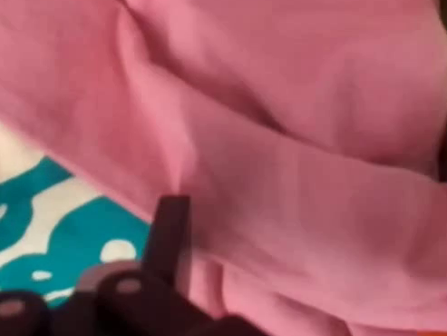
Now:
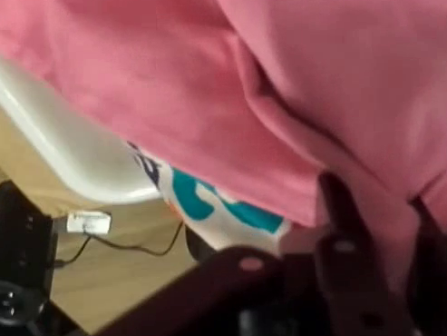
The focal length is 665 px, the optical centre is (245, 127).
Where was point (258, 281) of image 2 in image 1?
on the gripper
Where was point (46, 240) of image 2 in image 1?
out of view
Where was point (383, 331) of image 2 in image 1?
on the gripper
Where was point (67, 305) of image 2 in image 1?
out of view
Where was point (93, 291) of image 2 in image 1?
out of view
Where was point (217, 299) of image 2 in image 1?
on the gripper
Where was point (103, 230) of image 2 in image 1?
out of view
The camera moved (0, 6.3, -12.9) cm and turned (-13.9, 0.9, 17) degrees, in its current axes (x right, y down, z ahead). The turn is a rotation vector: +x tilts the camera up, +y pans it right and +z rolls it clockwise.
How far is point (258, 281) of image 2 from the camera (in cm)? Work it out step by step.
In image 1: it moves with the camera, so can't triangulate
Depth by eye ~ 11.5 cm
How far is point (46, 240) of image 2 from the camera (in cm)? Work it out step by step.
In image 1: out of view, so can't triangulate
Depth by eye ~ 98.7 cm
